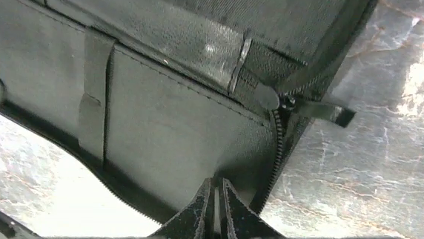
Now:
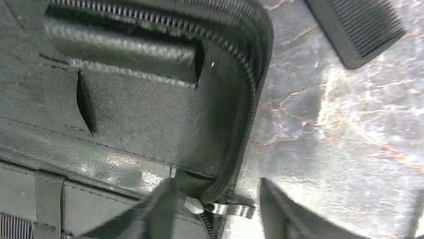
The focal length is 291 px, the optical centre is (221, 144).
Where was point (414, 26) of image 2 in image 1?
out of view
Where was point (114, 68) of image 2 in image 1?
out of view
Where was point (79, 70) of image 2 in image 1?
out of view
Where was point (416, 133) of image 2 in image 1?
out of view
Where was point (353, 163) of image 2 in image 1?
out of view
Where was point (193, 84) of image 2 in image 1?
out of view
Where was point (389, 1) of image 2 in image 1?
out of view
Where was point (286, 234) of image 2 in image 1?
on the gripper
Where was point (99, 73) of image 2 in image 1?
out of view
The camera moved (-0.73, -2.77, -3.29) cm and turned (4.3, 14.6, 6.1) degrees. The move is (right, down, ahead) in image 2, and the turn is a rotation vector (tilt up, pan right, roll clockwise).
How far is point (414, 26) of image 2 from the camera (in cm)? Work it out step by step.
Match in image 1: out of view, so can't triangulate
Estimated depth ≈ 12.0 cm
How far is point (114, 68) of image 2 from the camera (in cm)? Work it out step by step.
Match in image 1: out of view, so can't triangulate
Estimated depth ≈ 13.0 cm
